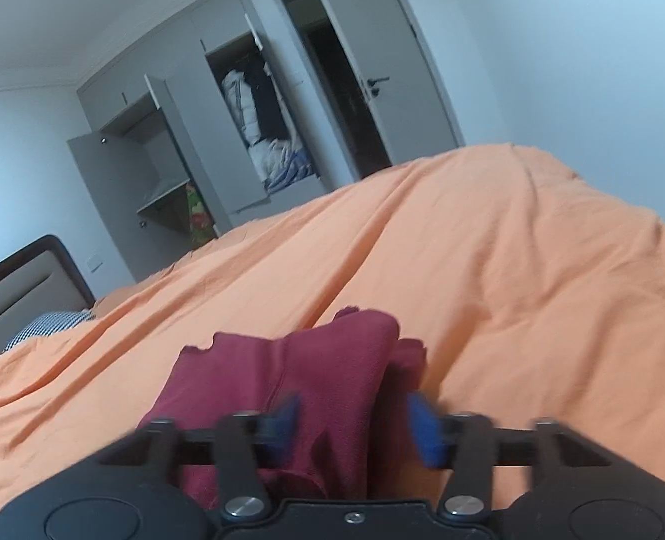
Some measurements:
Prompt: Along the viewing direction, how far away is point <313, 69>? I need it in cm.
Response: 260 cm

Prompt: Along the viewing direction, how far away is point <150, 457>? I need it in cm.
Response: 7 cm

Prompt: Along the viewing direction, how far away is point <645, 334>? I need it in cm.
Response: 16 cm

